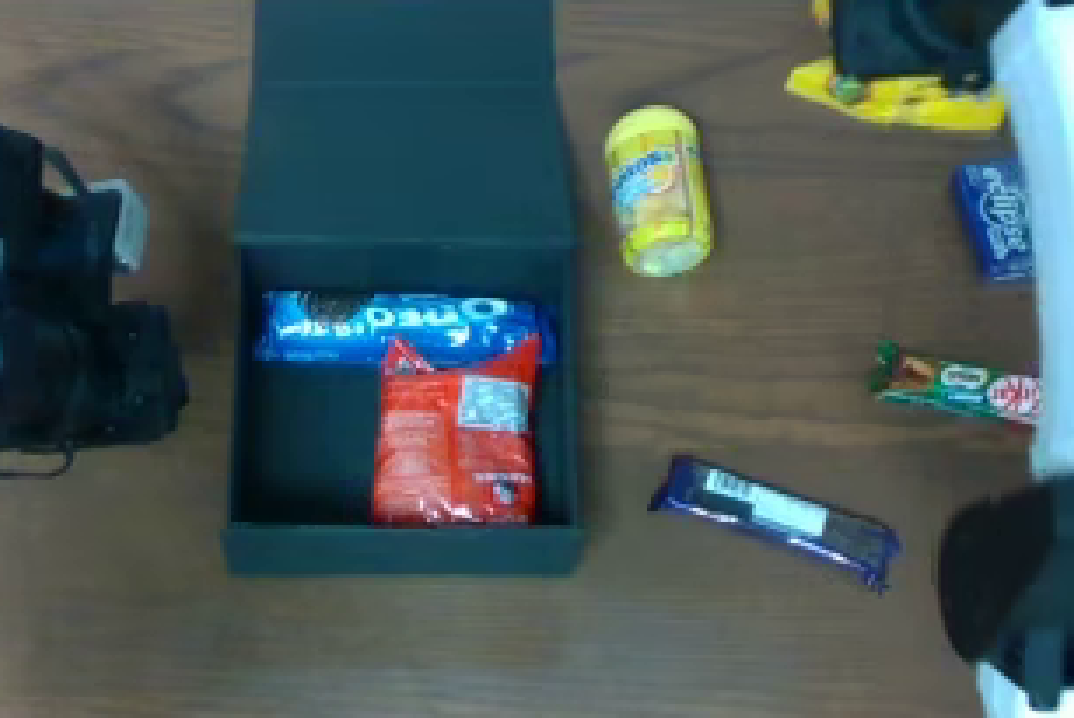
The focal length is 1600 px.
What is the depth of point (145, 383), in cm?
76.9
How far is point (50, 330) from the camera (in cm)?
72.6
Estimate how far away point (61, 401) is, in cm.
73.4
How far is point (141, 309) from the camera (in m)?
0.77
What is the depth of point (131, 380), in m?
0.77
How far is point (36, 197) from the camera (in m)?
0.70
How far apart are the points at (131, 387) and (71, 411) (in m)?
0.04
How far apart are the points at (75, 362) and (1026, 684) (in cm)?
43.4
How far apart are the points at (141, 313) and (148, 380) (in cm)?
3.2
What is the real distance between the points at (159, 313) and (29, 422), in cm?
8.4
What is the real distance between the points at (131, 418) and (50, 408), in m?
0.05
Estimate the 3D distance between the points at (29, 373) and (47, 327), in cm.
6.8
